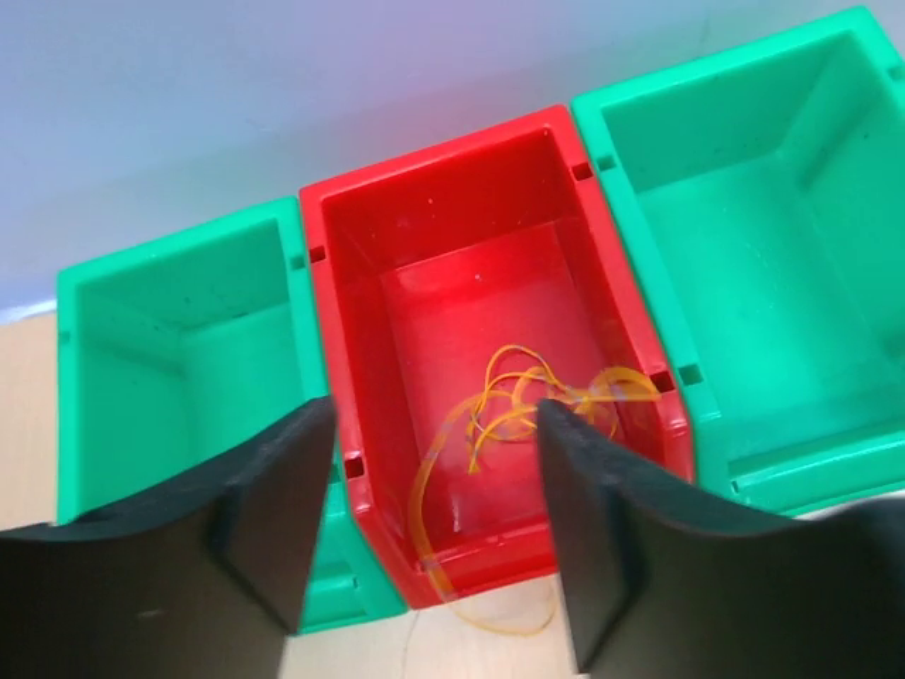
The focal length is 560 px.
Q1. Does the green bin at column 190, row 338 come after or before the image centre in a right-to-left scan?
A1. after

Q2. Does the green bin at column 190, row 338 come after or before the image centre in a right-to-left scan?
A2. after

